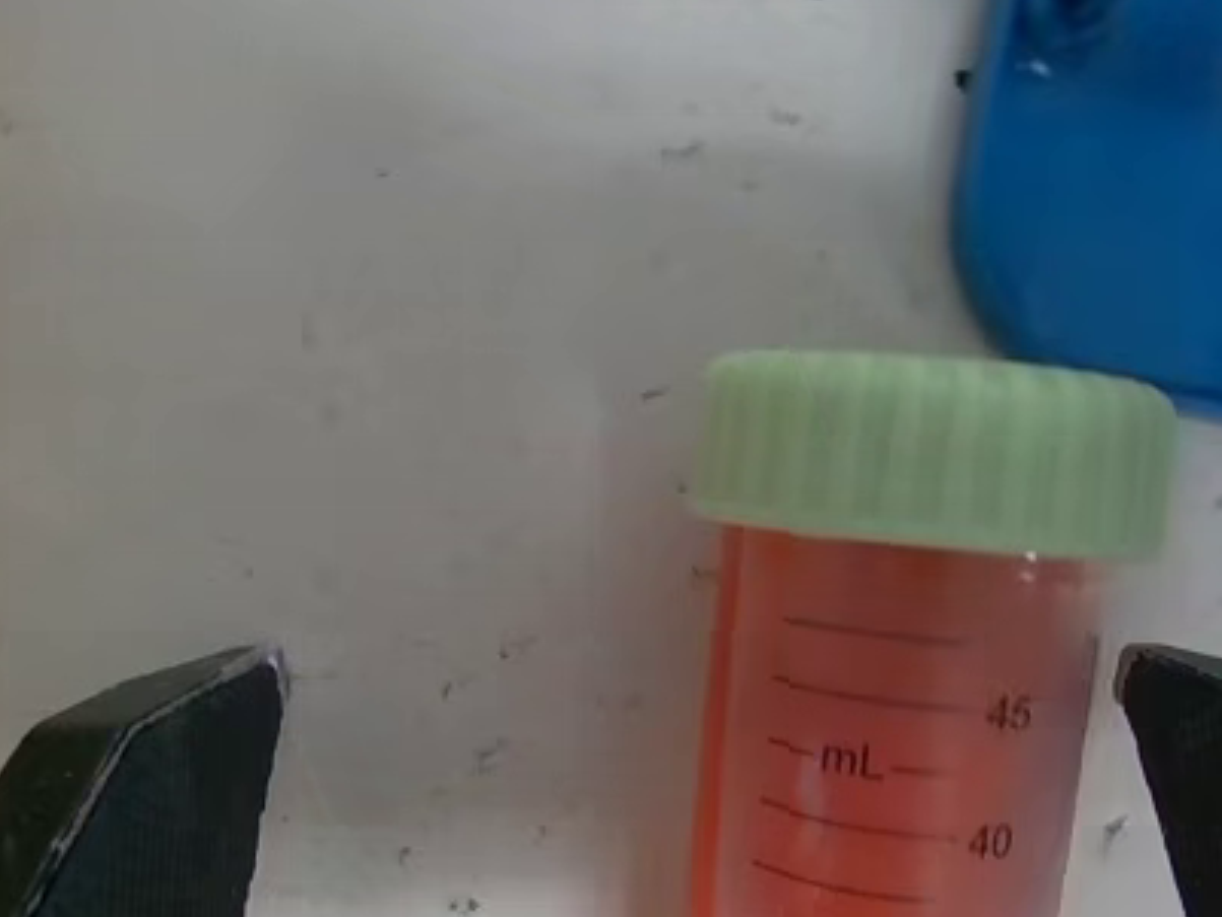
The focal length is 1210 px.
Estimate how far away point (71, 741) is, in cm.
7.3
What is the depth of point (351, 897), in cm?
10.9
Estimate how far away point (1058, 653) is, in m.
0.093
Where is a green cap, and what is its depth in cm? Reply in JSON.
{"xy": [860, 446], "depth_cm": 8.7}
